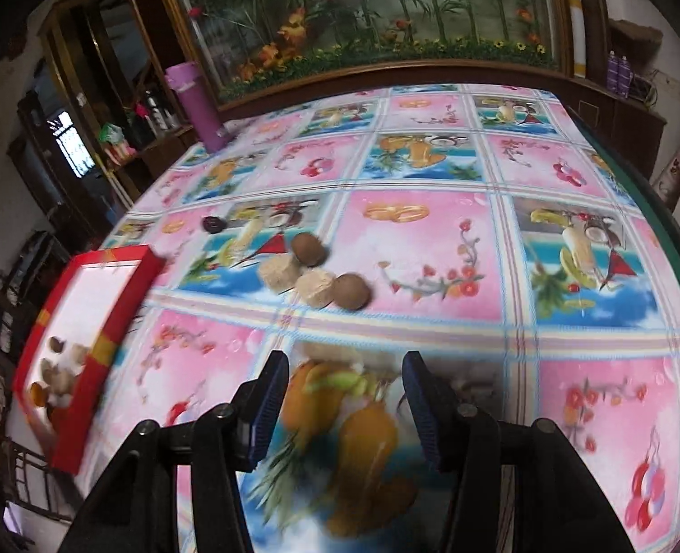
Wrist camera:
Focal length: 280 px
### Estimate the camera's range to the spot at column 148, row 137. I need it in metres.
The spot at column 148, row 137 sits about 1.298 metres away.

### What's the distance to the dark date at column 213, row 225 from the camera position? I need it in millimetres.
The depth is 266 millimetres.

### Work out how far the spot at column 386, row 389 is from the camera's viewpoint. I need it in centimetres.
13.3 centimetres.

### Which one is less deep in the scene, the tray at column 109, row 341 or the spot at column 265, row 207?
The tray at column 109, row 341 is nearer.

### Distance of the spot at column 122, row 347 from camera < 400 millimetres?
Yes

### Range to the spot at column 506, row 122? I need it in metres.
Roughly 0.305 metres.

